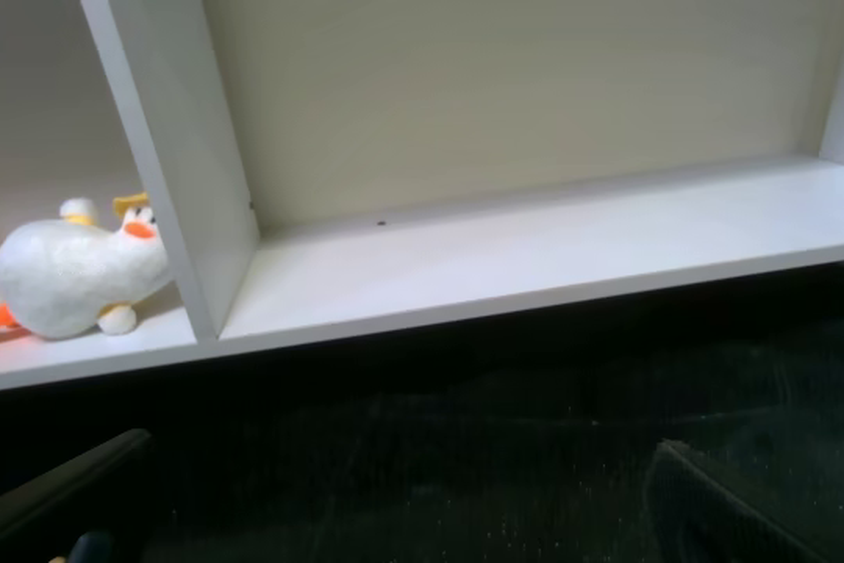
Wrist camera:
**Checking: how far is the divider seen at (150, 32) from my camera right now?**
It's 10.4 inches away.

**Checking: how far is the white duck plush seen at (78, 271) from my camera right now?**
It's 11.7 inches away.

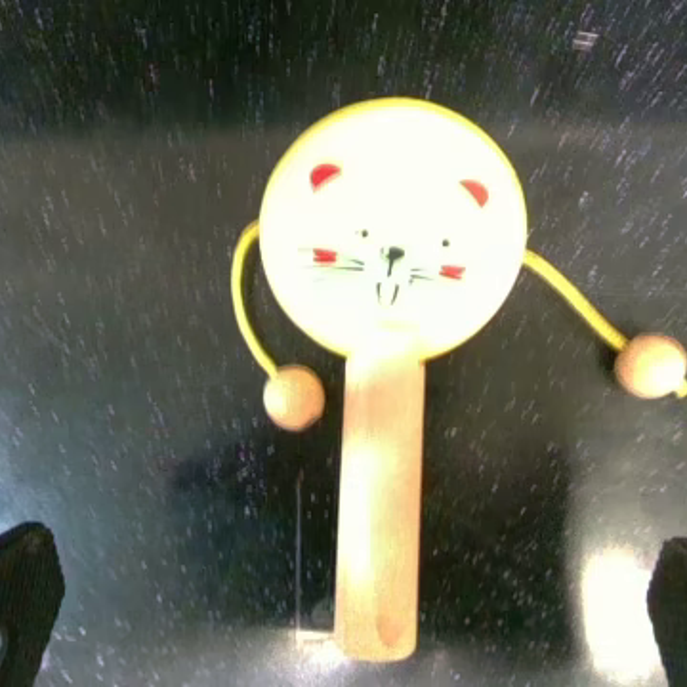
**Checking: how far is the cat-faced rattle seen at (390, 235) from my camera right now?**
It's 4.3 inches away.

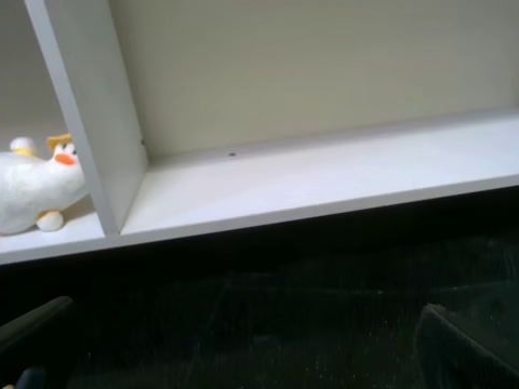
**Checking: how far is the white duck plush seen at (23, 187) from my camera right now?**
It's 11.7 inches away.

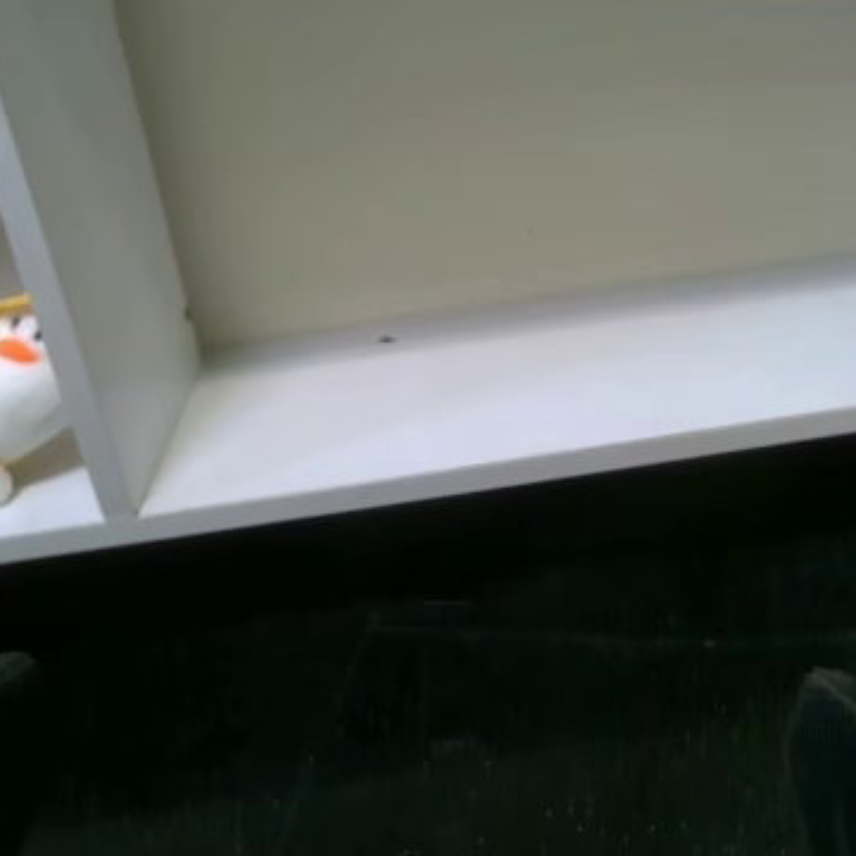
**Checking: how far is the divider seen at (34, 48) from my camera right now?**
It's 10.4 inches away.

